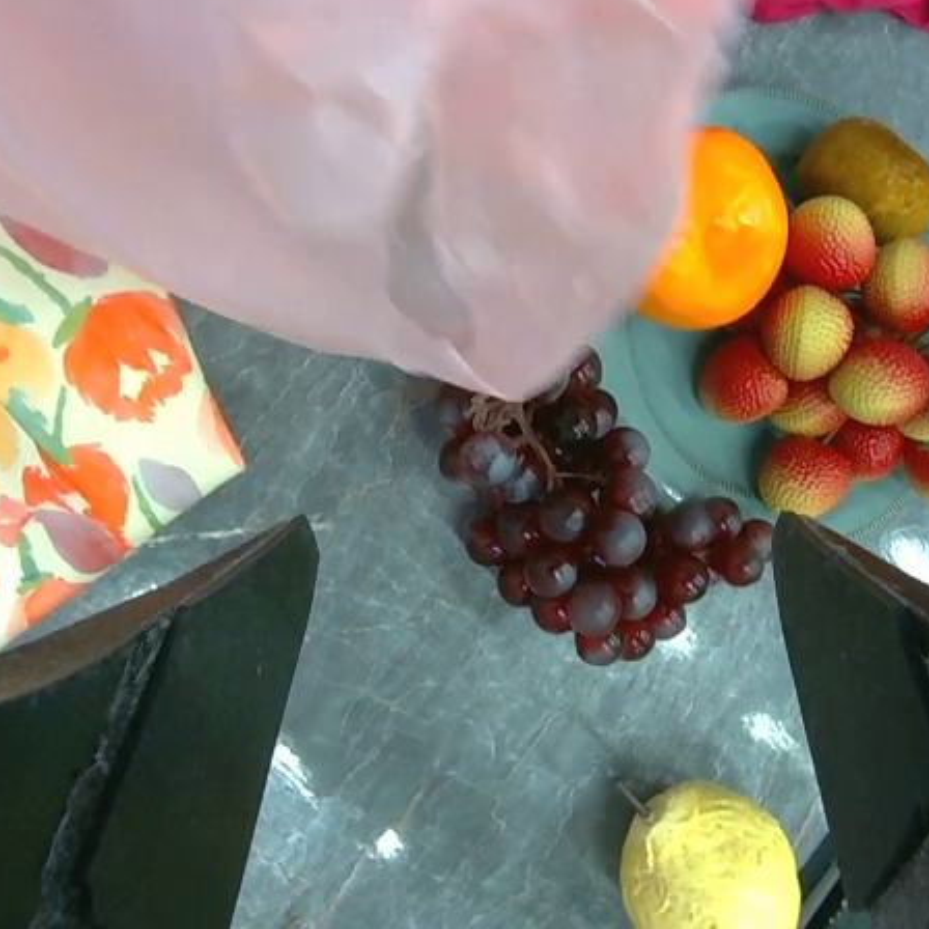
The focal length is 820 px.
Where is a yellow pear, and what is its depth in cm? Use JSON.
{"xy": [708, 857], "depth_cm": 31.9}
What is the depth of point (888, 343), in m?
0.33
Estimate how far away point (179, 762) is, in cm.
9.5
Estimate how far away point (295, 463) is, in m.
0.32
